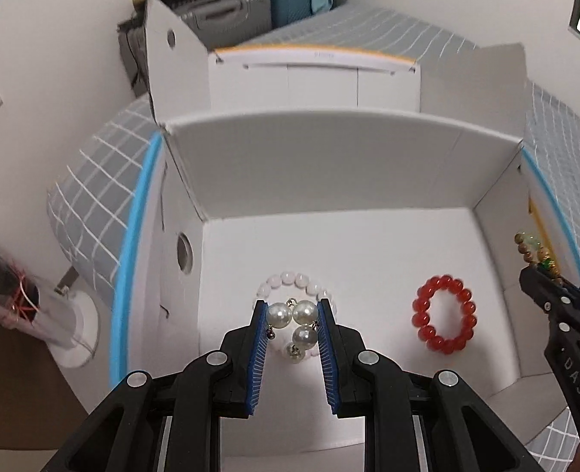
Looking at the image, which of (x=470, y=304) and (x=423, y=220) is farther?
(x=423, y=220)

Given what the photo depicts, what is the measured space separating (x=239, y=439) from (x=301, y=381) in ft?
0.24

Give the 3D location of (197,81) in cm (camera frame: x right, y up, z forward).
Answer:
(-11.1, 18.7, 26.5)

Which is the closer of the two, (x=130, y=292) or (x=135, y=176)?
(x=130, y=292)

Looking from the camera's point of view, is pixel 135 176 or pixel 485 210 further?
pixel 135 176

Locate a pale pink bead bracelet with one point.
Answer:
(293, 280)

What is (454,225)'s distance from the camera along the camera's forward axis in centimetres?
26.7

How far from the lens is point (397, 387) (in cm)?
5.9

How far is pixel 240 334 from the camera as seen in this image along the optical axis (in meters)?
0.09

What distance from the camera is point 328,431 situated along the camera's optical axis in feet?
0.55

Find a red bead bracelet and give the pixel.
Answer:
(444, 313)

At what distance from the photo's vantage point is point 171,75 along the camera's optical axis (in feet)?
0.58

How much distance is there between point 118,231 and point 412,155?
0.31 m

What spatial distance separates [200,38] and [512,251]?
0.79 meters

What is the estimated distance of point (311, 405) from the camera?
17.9 cm

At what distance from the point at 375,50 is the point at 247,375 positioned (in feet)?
2.70

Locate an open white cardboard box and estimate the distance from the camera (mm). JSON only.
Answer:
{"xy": [337, 167], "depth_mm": 215}

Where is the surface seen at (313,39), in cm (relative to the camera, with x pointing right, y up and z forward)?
(6.5, 56.7, 60.4)

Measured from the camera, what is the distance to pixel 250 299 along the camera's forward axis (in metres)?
0.22

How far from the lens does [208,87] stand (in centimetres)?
32.8
